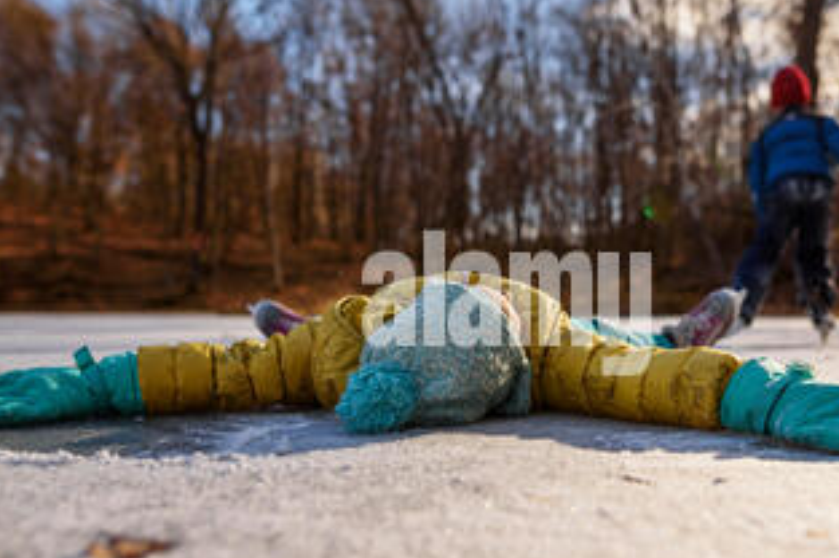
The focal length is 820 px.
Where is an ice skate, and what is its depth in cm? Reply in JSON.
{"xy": [711, 320], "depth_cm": 155.4}
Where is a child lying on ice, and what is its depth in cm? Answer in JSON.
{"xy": [454, 371], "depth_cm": 98.3}
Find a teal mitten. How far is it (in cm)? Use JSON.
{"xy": [818, 411], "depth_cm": 86.7}
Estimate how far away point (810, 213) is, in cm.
220.2
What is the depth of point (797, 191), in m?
2.175
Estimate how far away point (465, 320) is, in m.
0.982
